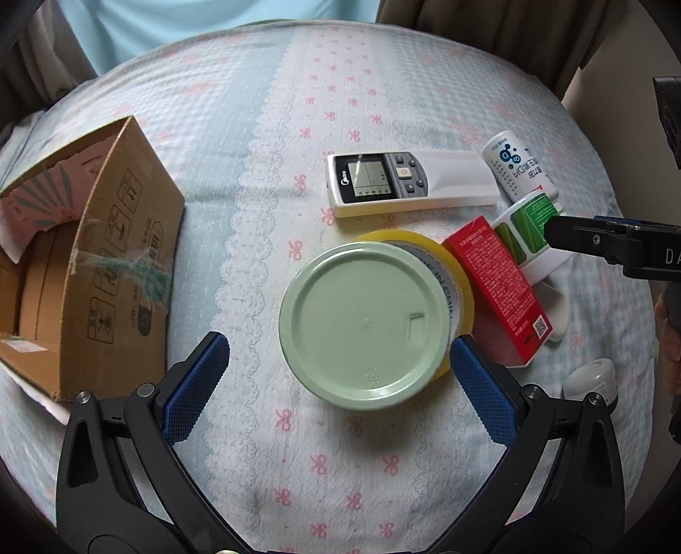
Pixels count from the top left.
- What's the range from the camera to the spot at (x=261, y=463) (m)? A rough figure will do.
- 0.14 metres, roughly.
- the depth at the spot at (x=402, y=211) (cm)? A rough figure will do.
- Its depth is about 22 centimetres.
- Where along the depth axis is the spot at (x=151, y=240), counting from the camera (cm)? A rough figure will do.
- Depth: 15 centimetres.
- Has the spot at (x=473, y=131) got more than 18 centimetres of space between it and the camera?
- yes
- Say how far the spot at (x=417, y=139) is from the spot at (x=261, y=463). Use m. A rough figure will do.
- It comes to 0.33 metres.
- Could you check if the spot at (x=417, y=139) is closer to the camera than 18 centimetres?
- no
